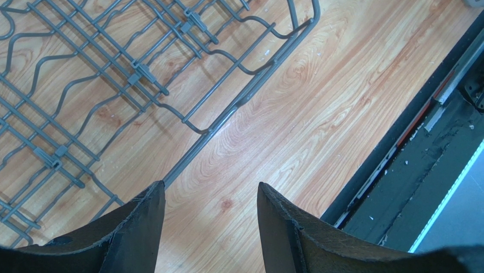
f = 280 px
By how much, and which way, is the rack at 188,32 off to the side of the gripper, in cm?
Left: 2.9cm.
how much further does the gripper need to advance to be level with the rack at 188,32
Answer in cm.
23.1cm.
